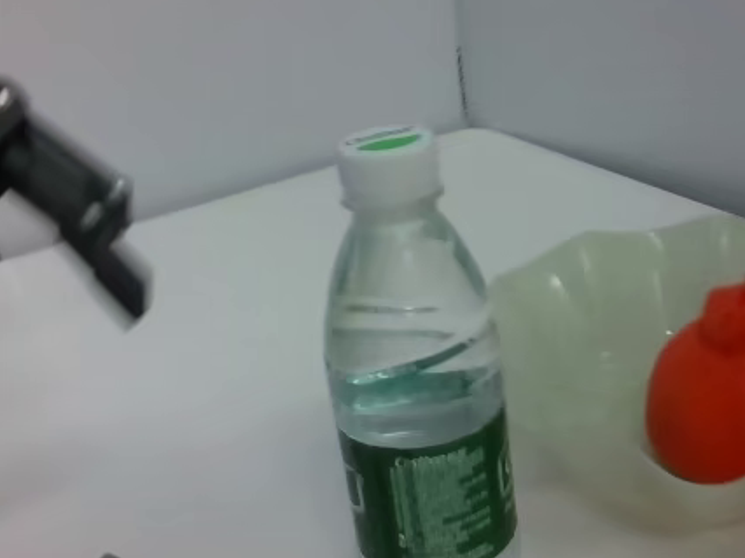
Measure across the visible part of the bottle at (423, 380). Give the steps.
Actual size ≈ 5.6 cm
Edges: (331, 391), (501, 371)
Size in the image = √((501 − 331)² + (391 − 371)²) = 171 px
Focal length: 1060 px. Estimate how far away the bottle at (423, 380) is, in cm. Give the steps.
Depth = focal length × actual size ÷ size in the image = 1060 × 5.6 ÷ 171 = 34.7 cm
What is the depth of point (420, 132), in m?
0.33
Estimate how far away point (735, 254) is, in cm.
52.8
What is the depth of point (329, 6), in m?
0.84
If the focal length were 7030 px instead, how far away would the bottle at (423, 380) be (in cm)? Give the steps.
Depth = focal length × actual size ÷ size in the image = 7030 × 5.6 ÷ 171 = 230.2 cm
